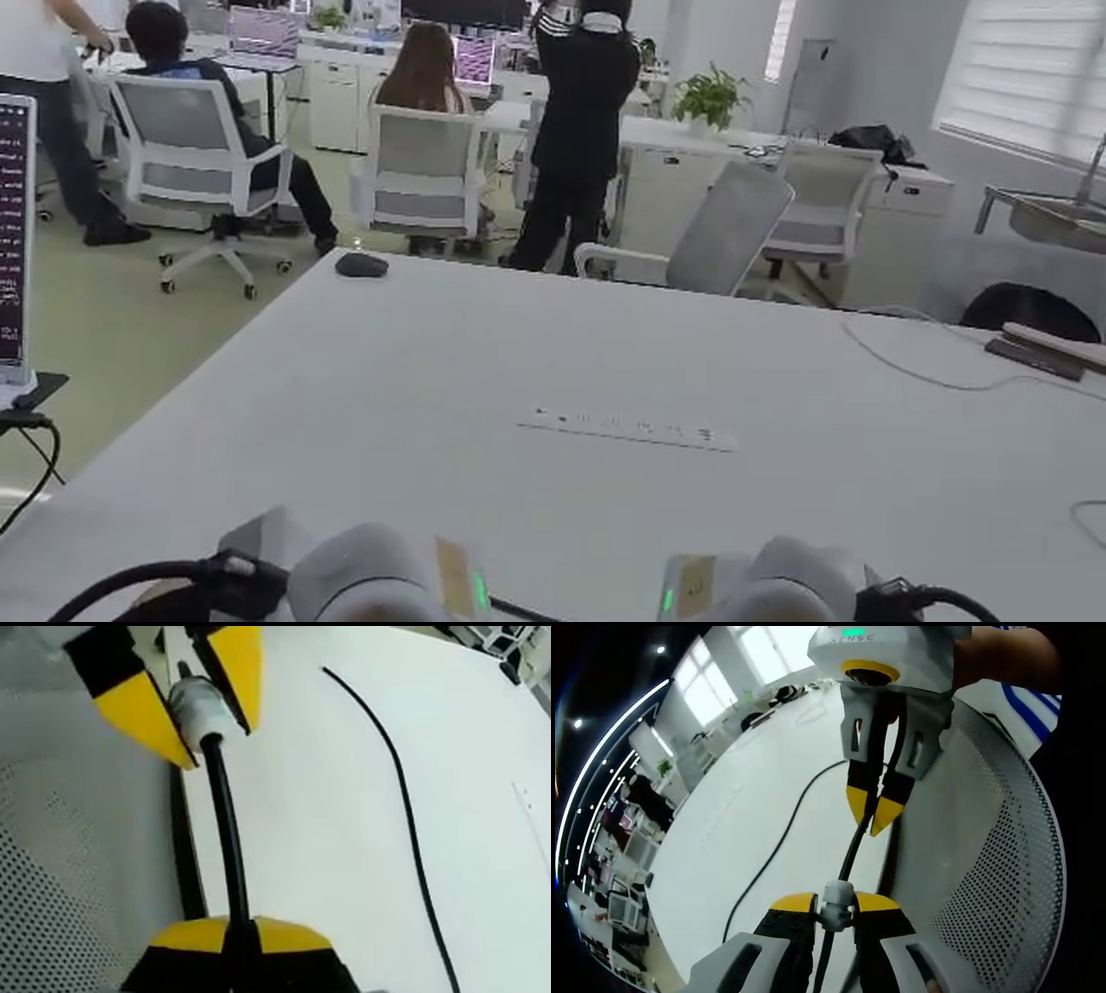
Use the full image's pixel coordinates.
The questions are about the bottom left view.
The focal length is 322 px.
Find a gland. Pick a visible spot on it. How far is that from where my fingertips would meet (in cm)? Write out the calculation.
Where the fingertips would meet: pixel (255, 922), depth ≈ 12.5 cm
Gland: pixel (194, 708), depth ≈ 11.5 cm
Forward = object depth - fingertip depth = 11.5 - 12.5 = -1.0 cm
Right of the fingertips ≈ -2.3 cm
Down from the fingertips ≈ -8.6 cm
Total distance = √(forward² + right² + down²) = √((-1.0)² + (-2.3)² + (-8.6)²) = 9.0 cm
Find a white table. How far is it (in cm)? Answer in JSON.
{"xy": [337, 790], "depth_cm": 35.4}
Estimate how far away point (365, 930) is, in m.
0.269
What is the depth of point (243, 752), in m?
0.356
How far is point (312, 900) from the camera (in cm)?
27.8
